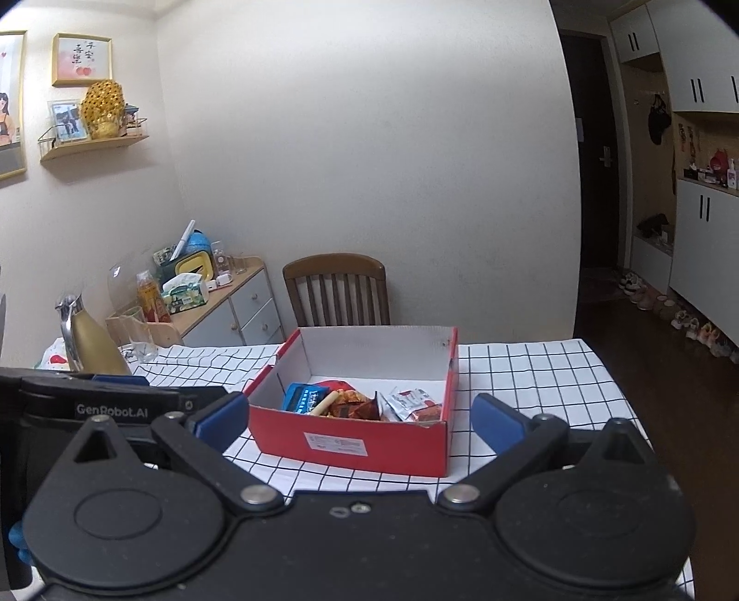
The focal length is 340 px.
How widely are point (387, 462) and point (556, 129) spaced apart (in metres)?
1.202

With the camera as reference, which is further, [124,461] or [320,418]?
[320,418]

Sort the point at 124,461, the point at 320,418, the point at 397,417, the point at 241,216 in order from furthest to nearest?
the point at 241,216 > the point at 397,417 > the point at 320,418 > the point at 124,461

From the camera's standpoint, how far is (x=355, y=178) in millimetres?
1185

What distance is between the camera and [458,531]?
0.154 ft

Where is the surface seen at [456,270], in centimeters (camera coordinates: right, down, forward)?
(36.0, -16.9, 127.5)

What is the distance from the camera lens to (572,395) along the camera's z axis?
47.1 centimetres

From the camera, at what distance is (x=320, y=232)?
4.281ft

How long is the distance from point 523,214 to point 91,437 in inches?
51.63

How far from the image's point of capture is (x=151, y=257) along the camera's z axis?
1112 millimetres

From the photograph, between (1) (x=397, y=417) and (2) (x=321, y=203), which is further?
(2) (x=321, y=203)

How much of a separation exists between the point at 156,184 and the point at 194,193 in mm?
188

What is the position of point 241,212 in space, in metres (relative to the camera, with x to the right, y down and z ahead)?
(-0.500, -0.422, 1.318)

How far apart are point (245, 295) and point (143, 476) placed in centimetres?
125.9

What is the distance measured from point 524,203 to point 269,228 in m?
0.997

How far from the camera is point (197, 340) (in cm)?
94.7

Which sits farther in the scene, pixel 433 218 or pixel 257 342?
pixel 257 342

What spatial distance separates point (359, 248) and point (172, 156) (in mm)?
948

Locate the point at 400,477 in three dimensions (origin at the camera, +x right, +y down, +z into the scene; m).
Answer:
(0.050, 0.212, 0.412)

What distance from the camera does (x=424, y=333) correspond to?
21.38 inches

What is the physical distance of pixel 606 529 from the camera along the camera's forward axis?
1.52 inches

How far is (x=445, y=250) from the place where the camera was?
124.8cm

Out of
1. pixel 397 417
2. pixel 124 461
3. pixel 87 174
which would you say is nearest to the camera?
pixel 124 461
